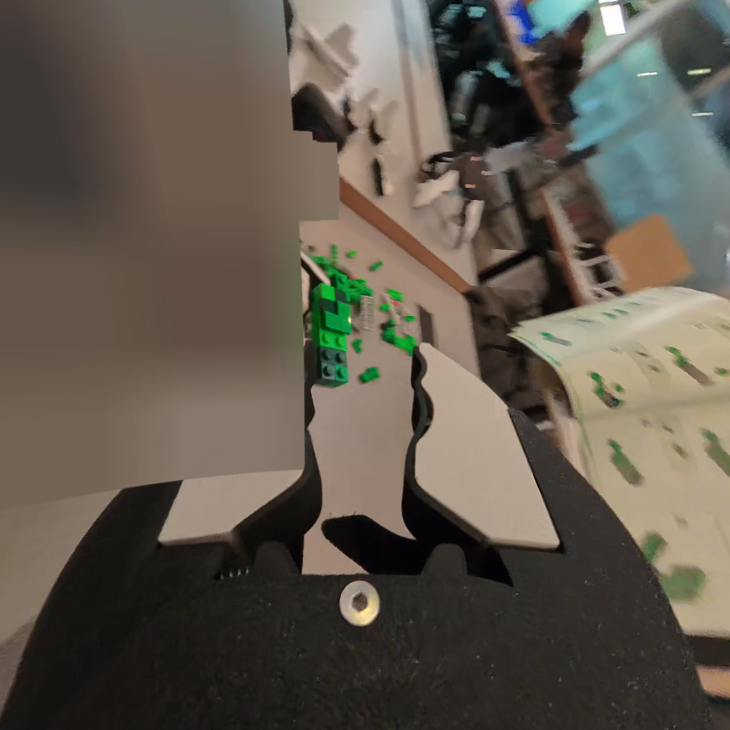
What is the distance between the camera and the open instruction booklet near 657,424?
The open instruction booklet near 657,424 sits about 34.4 cm away.
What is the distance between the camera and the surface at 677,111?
The surface at 677,111 sits about 358.2 cm away.
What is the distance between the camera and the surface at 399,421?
The surface at 399,421 sits about 43.5 cm away.
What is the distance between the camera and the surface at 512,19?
The surface at 512,19 sits about 268.5 cm away.
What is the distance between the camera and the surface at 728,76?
The surface at 728,76 sits about 335.2 cm away.
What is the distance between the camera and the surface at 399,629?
The surface at 399,629 sits about 4.6 cm away.
